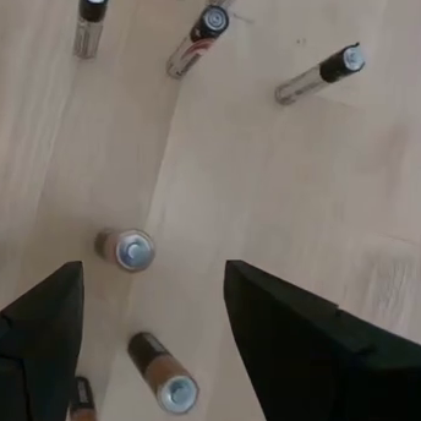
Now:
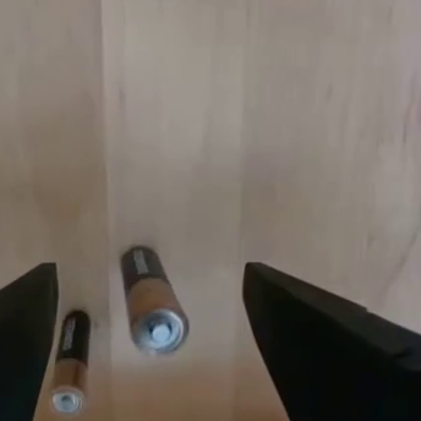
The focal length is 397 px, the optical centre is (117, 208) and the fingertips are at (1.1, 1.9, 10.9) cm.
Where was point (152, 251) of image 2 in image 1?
[156, 338]
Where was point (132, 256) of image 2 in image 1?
[144, 338]
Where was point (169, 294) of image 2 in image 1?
[187, 369]
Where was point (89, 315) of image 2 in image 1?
[91, 384]
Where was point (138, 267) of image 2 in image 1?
[154, 346]
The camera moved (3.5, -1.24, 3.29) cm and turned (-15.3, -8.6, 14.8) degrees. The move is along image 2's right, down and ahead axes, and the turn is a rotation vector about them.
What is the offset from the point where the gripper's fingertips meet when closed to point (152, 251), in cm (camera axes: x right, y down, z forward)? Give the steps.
Match in image 1: (156, 338)
Lens distortion: small
With the camera's turn undone = (156, 338) rotated by (15.3, 8.6, -14.8) degrees = (232, 209)
Parallax in x = 232 − 152 = 80 px
Pixels from centre = 232 − 117 = 115 px
Depth = (focal length × move right − pixels from centre × move ahead) ÷ parallax = (397 × 3.5 − 115 × 3.29) ÷ 80 = (1389.5 − 378.35) ÷ 80 = 1011.15 ÷ 80 = 12.6 cm
Right of the camera = (x − centre x) × depth ÷ focal length = (152 − 117) × 12.6 ÷ 397 = 1.1 cm
Down from the camera = (y − centre y) × depth ÷ focal length = (251 − 208) × 12.6 ÷ 397 = 1.4 cm
Offset = (right, down, depth) − fingertips = (1.1, 1.4, 12.6) − (1.1, 1.9, 10.9) = (0.0, -0.5, 1.7) cm
Would the fingertips close on that exact spot? no
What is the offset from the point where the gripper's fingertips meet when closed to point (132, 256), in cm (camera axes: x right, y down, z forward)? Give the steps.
Match in image 1: (144, 338)
Lens distortion: small
With the camera's turn undone = (144, 338) rotated by (15.3, 8.6, -14.8) degrees = (220, 212)
Parallax in x = 220 − 132 = 88 px
Pixels from centre = 220 − 117 = 103 px
Depth = (focal length × move right − pixels from centre × move ahead) ÷ parallax = (397 × 3.5 − 103 × 3.29) ÷ 88 = (1389.5 − 338.87) ÷ 88 = 1050.63 ÷ 88 = 11.9 cm
Right of the camera = (x − centre x) × depth ÷ focal length = (132 − 117) × 11.9 ÷ 397 = 0.4 cm
Down from the camera = (y − centre y) × depth ÷ focal length = (256 − 208) × 11.9 ÷ 397 = 1.4 cm
Offset = (right, down, depth) − fingertips = (0.4, 1.4, 11.9) − (1.1, 1.9, 10.9) = (-0.7, -0.5, 1.0) cm
Would the fingertips close on that exact spot? maybe
